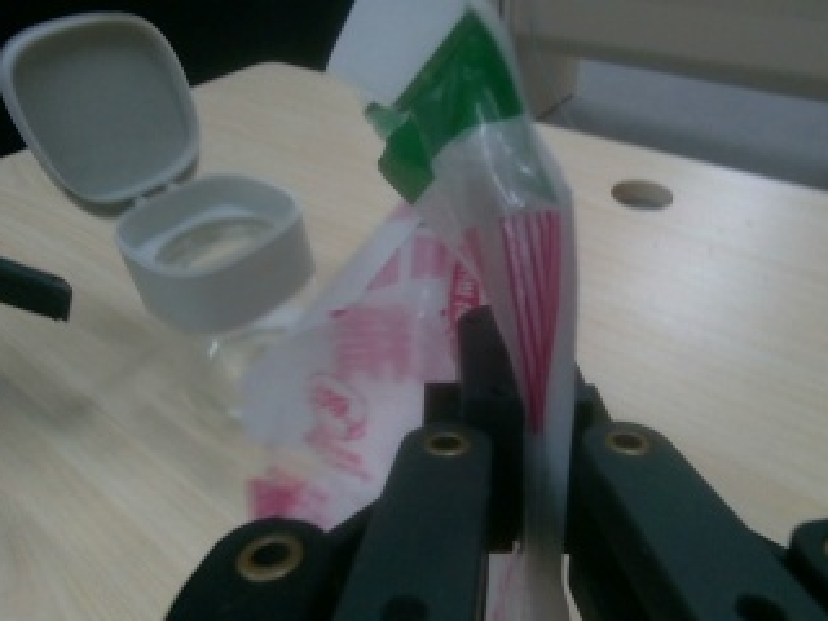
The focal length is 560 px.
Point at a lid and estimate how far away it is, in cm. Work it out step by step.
Location: (89, 71)
Edges: (27, 141), (180, 65)
Apparent span = sqrt((180 - 27)**2 + (141 - 65)**2) = 171 px
Actual span ~ 7.5 cm
Distance = focal length * actual span / apparent span = 560 * 7.5 / 171 = 24.6 cm
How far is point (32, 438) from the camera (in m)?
0.29
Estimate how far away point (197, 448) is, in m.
0.29
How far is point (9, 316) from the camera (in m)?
0.37
